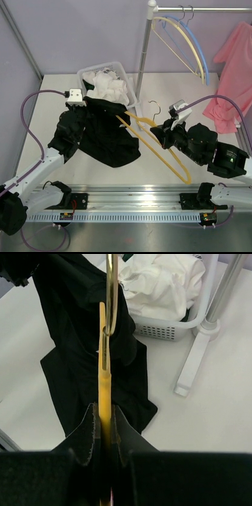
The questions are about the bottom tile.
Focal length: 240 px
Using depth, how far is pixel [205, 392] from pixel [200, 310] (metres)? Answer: 0.17 metres.
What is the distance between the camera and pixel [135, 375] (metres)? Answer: 0.53 metres.
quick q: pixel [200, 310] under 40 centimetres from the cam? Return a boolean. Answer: False
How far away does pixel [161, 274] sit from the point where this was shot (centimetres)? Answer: 47 centimetres.
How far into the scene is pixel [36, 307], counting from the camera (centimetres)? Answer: 67 centimetres.
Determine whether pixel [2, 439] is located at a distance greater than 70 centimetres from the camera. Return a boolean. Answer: False
